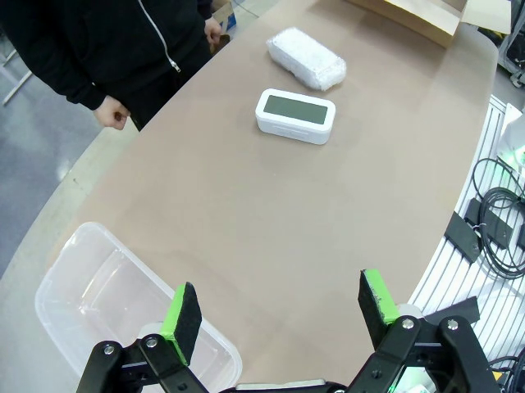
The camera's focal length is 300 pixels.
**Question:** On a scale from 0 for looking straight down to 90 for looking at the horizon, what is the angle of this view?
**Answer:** 19°.

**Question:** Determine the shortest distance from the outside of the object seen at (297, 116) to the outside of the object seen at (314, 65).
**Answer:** 37 mm.

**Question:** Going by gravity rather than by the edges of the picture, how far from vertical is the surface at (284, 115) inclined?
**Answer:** 90°.

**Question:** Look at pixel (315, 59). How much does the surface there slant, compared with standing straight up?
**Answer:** 89°.

